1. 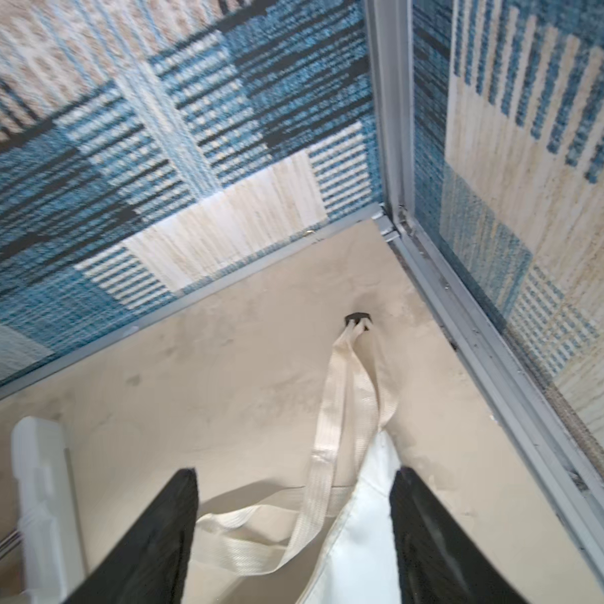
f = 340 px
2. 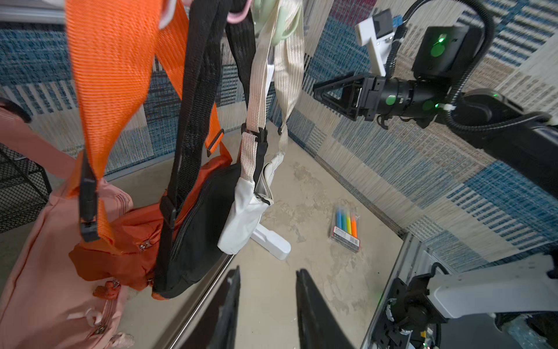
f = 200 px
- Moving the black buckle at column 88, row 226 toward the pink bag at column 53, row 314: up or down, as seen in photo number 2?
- Down
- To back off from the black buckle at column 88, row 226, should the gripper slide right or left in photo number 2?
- Right
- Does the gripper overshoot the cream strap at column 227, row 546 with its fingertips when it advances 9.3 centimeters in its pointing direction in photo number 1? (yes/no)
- No
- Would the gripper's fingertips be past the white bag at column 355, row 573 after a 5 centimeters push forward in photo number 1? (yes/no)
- No
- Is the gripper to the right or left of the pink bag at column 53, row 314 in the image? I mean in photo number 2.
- Right
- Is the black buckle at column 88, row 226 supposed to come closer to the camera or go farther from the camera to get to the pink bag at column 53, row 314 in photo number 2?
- Farther
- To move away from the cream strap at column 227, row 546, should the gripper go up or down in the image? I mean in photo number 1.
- Up
